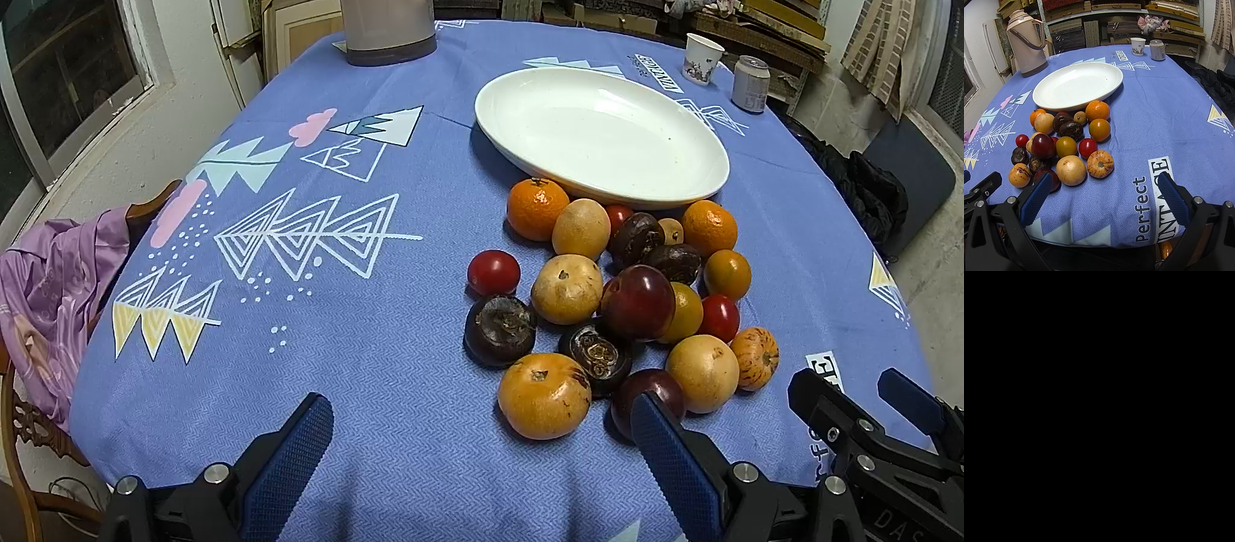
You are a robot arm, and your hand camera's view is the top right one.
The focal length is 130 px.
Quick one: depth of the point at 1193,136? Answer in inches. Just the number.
8.0

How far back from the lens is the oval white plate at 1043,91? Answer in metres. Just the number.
0.350

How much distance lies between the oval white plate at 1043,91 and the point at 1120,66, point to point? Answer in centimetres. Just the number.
28.8

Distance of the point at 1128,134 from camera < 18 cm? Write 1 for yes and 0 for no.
0

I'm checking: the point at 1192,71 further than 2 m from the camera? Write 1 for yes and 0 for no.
0

